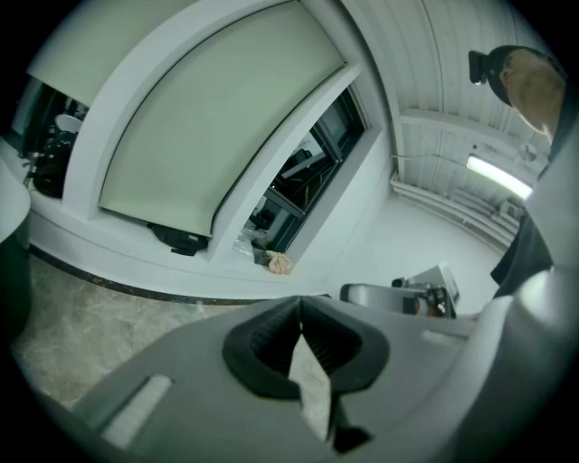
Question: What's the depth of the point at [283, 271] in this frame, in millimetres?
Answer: 1269

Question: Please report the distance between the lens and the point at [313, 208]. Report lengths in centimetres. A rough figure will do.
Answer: 145

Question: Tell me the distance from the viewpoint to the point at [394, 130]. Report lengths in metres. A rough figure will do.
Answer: 1.20

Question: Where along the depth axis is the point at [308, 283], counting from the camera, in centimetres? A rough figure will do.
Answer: 174

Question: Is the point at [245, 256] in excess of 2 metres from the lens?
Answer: No

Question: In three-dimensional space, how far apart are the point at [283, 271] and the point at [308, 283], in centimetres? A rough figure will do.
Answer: 64

